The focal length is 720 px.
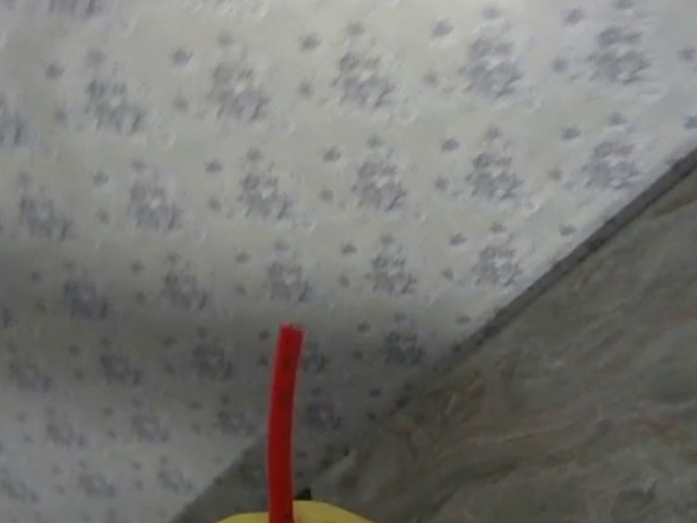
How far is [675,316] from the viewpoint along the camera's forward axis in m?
0.50

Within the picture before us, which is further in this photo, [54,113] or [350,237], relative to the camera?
[350,237]

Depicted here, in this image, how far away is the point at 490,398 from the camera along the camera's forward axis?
0.59 meters

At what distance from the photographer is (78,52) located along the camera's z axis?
1.535ft

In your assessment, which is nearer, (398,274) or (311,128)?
(311,128)

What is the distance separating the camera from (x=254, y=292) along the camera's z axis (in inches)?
23.97

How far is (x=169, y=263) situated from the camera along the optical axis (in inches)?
22.90

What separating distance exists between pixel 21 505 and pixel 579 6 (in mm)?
731

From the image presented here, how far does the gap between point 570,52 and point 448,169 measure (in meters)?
0.11

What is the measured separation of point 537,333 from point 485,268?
0.221 feet

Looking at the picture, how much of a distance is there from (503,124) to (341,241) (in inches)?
5.96

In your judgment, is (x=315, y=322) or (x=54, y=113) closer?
(x=54, y=113)

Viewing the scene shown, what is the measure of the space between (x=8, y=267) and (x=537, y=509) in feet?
1.46

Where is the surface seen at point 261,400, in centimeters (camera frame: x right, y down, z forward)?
(-8.4, 13.4, 69.0)

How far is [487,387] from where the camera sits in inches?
23.72

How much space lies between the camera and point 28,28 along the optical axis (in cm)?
45.5

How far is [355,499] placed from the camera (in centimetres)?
66.6

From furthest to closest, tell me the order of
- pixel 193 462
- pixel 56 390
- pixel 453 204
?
1. pixel 193 462
2. pixel 56 390
3. pixel 453 204

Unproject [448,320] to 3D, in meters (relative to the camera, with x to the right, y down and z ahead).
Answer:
(0.086, 0.052, 0.647)

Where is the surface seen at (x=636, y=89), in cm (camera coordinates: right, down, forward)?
(20.0, -12.0, 52.7)

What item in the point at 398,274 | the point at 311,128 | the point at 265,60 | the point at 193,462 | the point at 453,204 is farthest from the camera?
the point at 193,462

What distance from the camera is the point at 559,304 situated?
23.01 inches

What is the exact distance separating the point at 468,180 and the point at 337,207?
0.332 feet
